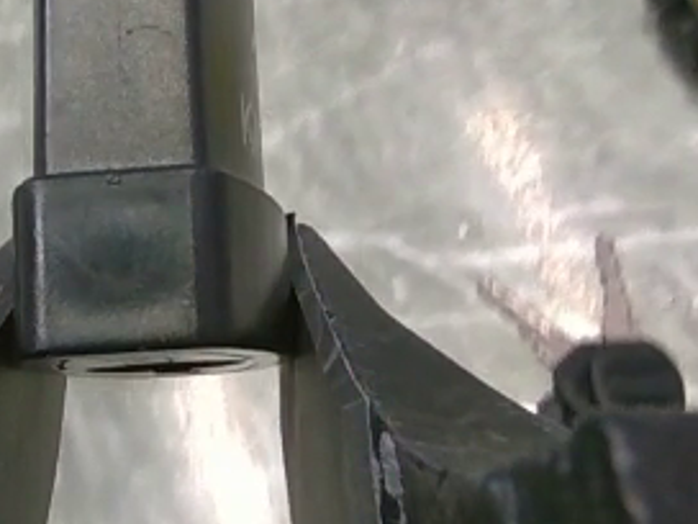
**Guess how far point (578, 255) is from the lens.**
Approximately 34.4 cm.

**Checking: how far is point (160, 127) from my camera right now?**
Approximately 9.1 cm.

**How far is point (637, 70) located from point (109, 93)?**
Approximately 29.6 cm.

